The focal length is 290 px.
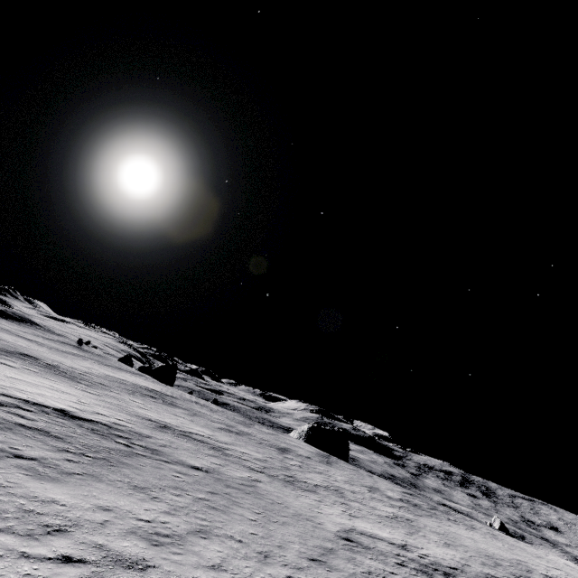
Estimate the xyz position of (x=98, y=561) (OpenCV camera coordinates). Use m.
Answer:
(-3.78, 5.42, 5.75)

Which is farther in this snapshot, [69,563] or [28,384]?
[28,384]

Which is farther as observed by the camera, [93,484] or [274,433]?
[274,433]

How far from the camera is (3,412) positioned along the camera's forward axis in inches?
482

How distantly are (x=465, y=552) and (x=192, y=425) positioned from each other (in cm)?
2441

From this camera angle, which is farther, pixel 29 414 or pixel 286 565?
pixel 29 414

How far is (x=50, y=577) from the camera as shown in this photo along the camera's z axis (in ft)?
16.1

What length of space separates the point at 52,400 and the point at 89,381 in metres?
16.3

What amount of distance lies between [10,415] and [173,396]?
1634 inches

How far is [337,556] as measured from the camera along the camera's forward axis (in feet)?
36.1

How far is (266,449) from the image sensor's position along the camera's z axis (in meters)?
33.5

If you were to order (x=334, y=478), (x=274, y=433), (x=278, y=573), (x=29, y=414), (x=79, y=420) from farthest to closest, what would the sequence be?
(x=274, y=433)
(x=334, y=478)
(x=79, y=420)
(x=29, y=414)
(x=278, y=573)

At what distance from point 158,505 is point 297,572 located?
4.75 metres

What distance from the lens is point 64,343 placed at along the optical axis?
214ft

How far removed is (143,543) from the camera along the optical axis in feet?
22.9

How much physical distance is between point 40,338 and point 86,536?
68399mm

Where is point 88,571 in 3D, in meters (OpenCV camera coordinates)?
(-3.73, 5.26, 5.38)

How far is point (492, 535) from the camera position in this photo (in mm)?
31531

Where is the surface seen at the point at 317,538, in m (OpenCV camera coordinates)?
(1.19, 10.45, 12.09)

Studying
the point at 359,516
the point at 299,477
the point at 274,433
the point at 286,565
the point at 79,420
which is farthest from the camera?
the point at 274,433

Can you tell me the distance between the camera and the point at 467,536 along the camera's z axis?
25.8 m

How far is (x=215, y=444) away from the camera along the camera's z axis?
78.9ft

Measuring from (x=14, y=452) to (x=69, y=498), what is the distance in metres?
3.07
